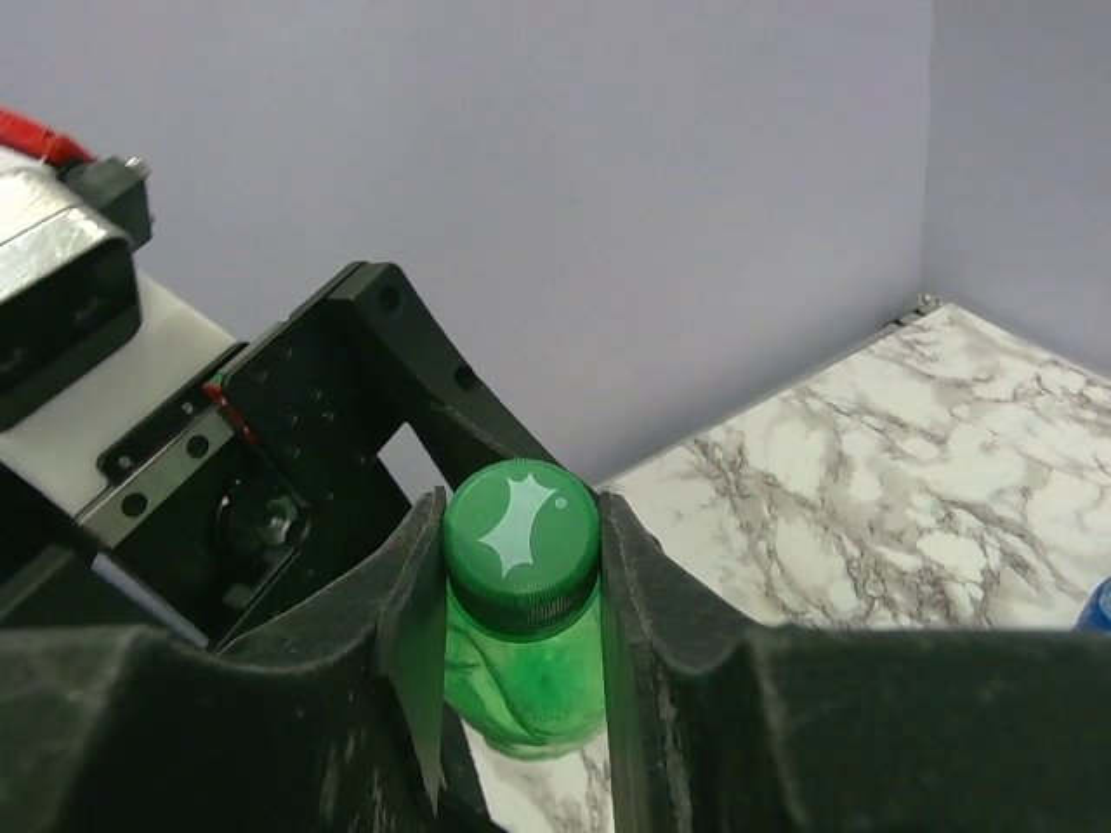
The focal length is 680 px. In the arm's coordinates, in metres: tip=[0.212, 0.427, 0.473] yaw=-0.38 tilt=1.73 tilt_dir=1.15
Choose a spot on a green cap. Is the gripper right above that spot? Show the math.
Green cap: pixel (518, 523)
Where the gripper would land: below the picture
Gap right in the picture ≈ 0.003 m
Gap up in the picture ≈ -0.019 m, after correcting for the viewing angle (in raw pixels, the point is above the landing spot)
Picture right, in the arm's axes = (cos(yaw), sin(yaw)) = (cos(-0.38), sin(-0.38)) = (0.929, -0.371)
Picture up, in the arm's axes = (-sin(yaw), cos(yaw)) = (0.371, 0.929)
Move = gap right × picture right + gap up × picture up = 0.003 × (0.929, -0.371) + (-0.019) × (0.371, 0.929) = (-0.004, -0.019) m
Target = tip + move = (0.212, 0.427) + (-0.004, -0.019) = (0.208, 0.408) m
Distance to move = √((-0.004)² + (-0.019)²) = 0.019 m
Lined up (within 0.02 m)? 0.019 < 0.02, so yes
